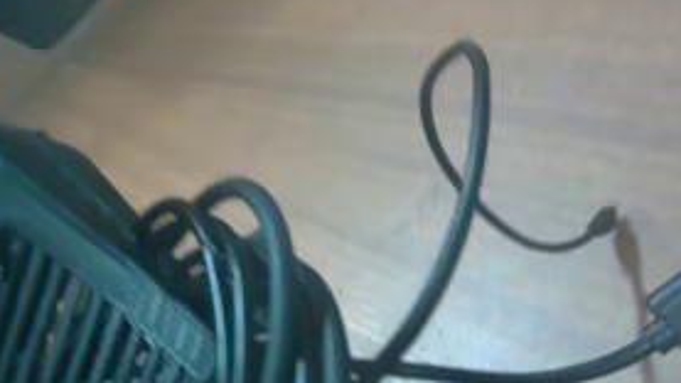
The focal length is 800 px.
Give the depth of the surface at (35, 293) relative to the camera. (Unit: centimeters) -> 15.1 cm from the camera.
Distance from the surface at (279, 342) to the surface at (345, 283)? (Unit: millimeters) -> Best guess: 276 mm.
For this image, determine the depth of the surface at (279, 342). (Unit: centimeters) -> The camera is 13.3 cm from the surface at (279, 342).
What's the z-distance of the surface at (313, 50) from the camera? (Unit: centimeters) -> Around 60.5 cm.
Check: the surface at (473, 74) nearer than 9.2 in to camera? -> no
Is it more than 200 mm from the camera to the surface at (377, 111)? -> yes
